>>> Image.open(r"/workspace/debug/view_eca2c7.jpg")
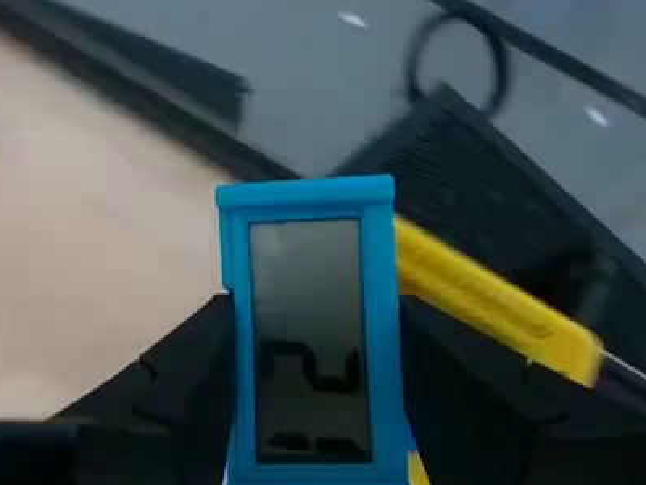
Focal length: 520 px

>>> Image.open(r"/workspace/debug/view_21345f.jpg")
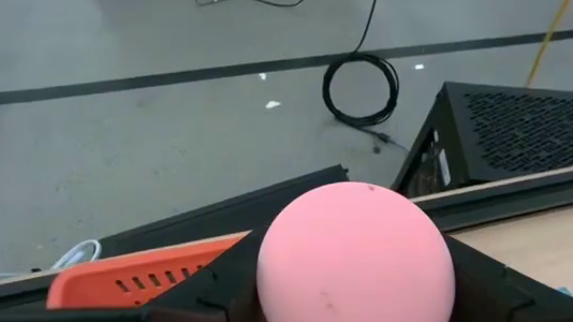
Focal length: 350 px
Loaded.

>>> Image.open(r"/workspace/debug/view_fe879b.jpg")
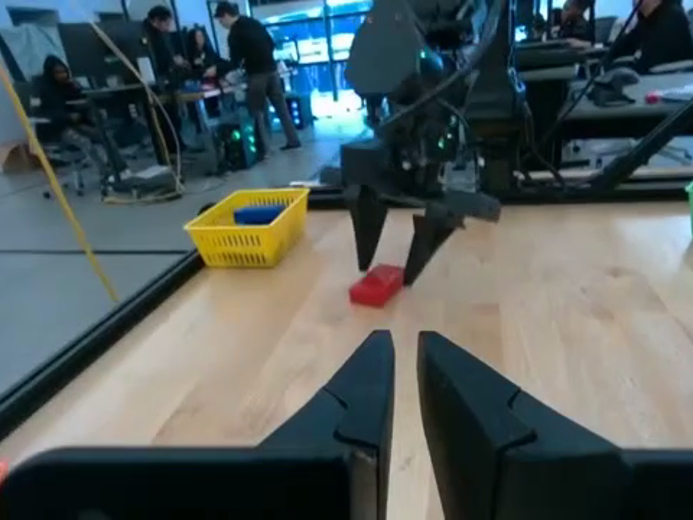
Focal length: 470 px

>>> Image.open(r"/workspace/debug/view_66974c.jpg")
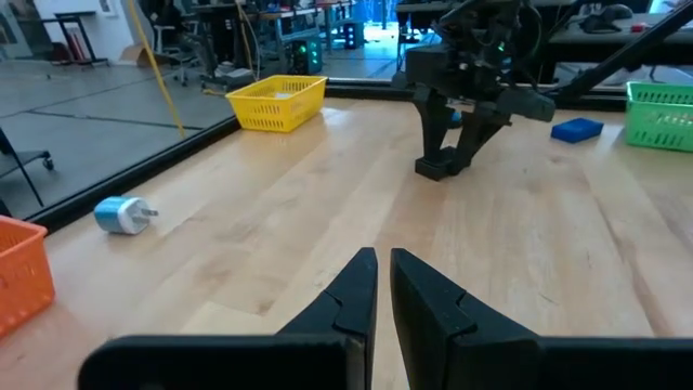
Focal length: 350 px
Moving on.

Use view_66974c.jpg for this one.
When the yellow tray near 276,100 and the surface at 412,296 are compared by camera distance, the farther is the yellow tray near 276,100.
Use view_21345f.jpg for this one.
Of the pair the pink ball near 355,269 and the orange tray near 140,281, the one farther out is the orange tray.
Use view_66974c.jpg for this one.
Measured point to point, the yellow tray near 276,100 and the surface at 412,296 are 474 mm apart.
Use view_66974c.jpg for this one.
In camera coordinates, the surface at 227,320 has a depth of 232 mm.
